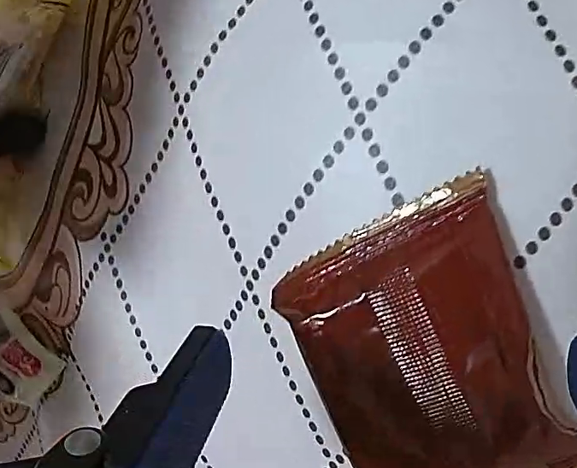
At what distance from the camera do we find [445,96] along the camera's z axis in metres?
0.136

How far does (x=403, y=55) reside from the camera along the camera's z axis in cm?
14.0

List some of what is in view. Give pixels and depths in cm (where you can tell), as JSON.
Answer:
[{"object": "table", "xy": [488, 0], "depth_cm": 12.8}, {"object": "dark red sachet", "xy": [430, 360]}]

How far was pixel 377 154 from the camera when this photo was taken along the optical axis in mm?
146

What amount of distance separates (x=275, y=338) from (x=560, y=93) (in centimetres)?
11.3

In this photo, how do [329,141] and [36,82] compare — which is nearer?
[329,141]

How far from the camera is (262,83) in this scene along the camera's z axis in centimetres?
16.0

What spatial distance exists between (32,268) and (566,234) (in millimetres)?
213

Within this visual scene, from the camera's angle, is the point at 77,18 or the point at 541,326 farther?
the point at 77,18

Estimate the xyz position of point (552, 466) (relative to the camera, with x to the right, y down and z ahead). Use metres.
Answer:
(0.071, 0.069, 0.126)

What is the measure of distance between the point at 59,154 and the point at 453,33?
16.4 cm

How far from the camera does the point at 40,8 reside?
19.5 cm

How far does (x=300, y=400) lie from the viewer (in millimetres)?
166

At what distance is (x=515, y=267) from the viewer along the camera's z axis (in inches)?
5.16

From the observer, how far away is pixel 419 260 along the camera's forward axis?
0.139m

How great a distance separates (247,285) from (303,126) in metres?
0.054

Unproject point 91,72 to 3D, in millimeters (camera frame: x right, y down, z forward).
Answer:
(-83, -63, 198)
